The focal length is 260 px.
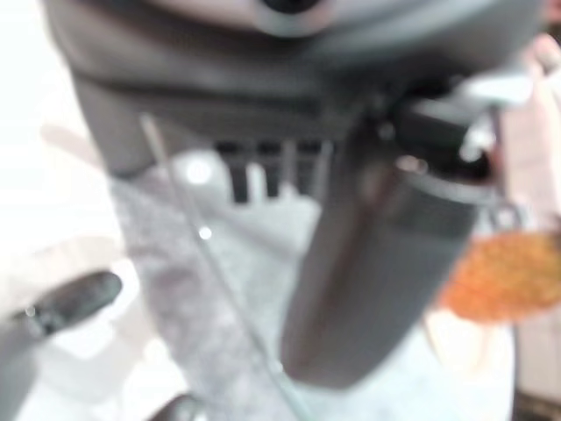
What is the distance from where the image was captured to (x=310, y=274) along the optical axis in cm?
7.5

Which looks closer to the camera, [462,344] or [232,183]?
[232,183]

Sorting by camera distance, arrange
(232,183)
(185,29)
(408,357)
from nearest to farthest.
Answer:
(185,29) < (232,183) < (408,357)

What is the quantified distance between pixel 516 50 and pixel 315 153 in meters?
0.07

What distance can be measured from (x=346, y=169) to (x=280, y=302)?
0.16m

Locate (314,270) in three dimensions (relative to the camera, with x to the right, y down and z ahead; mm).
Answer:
(6, 14, 74)

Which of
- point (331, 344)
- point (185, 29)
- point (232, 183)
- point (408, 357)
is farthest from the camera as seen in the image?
point (408, 357)

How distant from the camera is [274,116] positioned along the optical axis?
0.06 m

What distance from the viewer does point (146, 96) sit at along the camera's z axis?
0.195ft

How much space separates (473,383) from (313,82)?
371 mm

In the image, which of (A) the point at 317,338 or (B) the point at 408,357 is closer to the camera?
(A) the point at 317,338

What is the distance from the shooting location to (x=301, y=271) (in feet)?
0.27

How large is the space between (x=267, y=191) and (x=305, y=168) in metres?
0.03

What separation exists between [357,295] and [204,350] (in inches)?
18.75

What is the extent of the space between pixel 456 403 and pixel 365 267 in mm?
304

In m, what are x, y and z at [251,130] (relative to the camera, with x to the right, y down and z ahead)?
(-0.011, -0.023, 0.067)

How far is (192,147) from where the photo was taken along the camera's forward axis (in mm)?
191

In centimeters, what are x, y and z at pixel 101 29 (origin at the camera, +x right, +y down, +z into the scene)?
(-3.4, -3.4, 4.6)

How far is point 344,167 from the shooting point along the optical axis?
0.06 m

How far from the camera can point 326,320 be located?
0.247 ft

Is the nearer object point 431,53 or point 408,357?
point 431,53

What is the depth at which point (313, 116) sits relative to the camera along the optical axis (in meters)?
0.06

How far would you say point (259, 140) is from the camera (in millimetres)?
73
